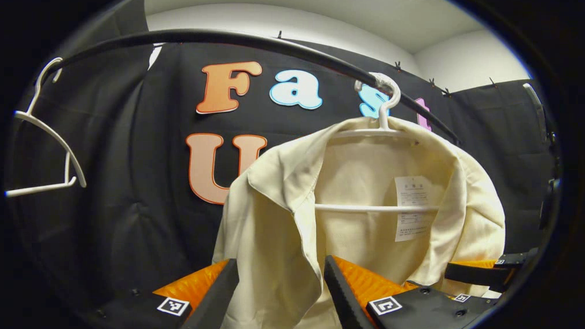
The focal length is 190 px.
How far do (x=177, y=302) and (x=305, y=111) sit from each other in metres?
0.78

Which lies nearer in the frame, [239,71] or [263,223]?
[263,223]

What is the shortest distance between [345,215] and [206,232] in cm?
69.3

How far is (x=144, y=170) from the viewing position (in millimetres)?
568

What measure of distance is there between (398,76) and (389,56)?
163 mm

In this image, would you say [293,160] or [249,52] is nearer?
[293,160]

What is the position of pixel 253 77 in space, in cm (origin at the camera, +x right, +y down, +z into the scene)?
(-16.7, -44.9, 74.0)

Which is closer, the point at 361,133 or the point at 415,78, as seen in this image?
the point at 361,133

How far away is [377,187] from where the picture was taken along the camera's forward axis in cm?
20.3

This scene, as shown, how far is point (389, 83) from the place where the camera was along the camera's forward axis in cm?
19.4

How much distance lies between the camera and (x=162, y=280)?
20.38 inches

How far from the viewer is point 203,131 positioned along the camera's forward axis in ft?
2.21

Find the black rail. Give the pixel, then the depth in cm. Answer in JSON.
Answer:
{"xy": [259, 44], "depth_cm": 13.9}

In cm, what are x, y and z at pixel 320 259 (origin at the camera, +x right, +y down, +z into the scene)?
(3.5, 13.0, 19.4)

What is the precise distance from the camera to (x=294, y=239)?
18.4 centimetres

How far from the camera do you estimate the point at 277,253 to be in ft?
0.63

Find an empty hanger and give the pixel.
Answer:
[47, 145]

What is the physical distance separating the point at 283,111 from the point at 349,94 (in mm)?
339

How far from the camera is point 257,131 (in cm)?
70.2
